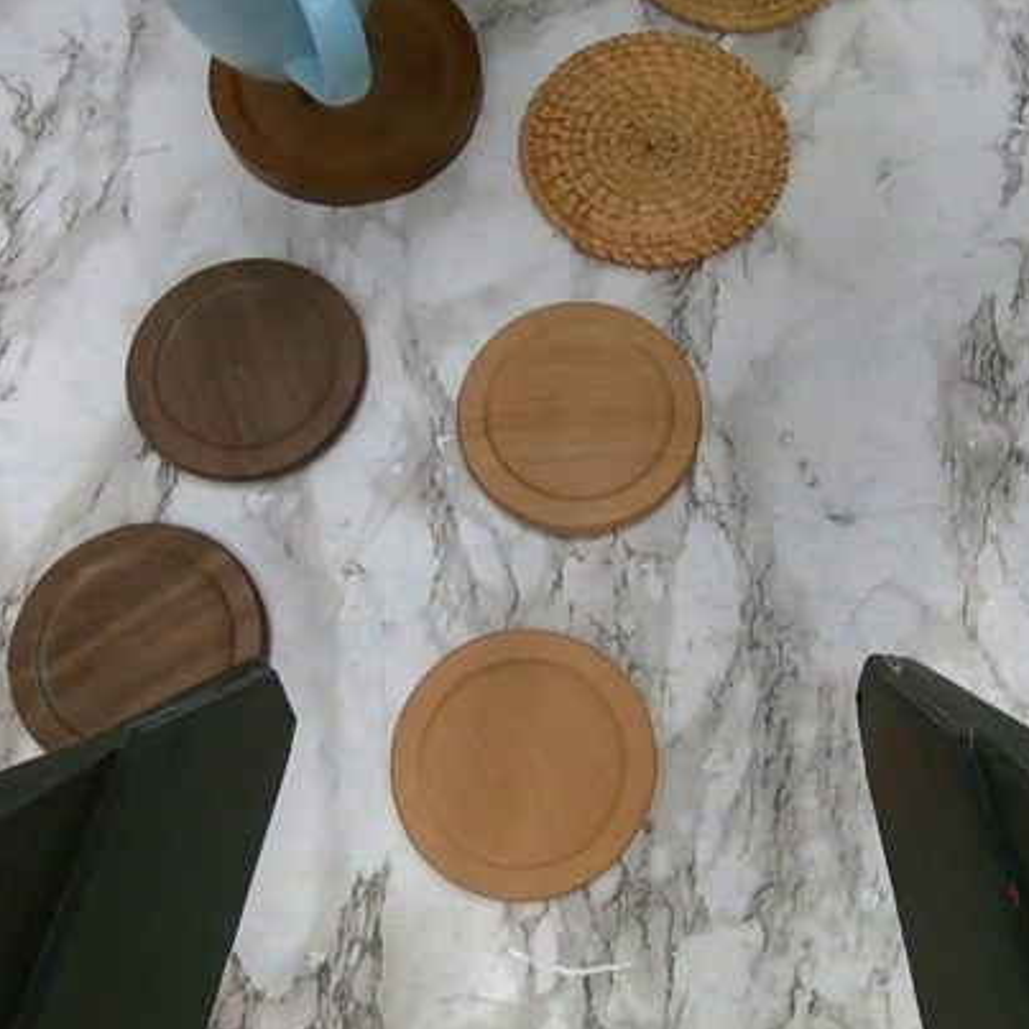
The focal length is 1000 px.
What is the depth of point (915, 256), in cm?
39.3
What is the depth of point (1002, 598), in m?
0.360
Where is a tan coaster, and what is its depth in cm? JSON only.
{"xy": [652, 136], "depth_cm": 39.9}
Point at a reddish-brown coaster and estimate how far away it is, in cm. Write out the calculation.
Position in the image: (146, 608)
Edge pixels: (12, 675), (243, 567)
Apparent span = √((243 − 12)² + (675 − 567)²) = 255 px
Physical span ≈ 8.7 cm
Depth = focal length × physical span / apparent span = 1000 × 8.7 / 255 = 34.1 cm
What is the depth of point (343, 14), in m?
0.263
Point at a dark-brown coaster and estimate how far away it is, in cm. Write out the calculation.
Position in the image: (248, 351)
Edge pixels: (126, 370), (363, 370)
Apparent span = 363 − 126 = 237 px
Physical span ≈ 8.9 cm
Depth = focal length × physical span / apparent span = 1000 × 8.9 / 237 = 37.6 cm
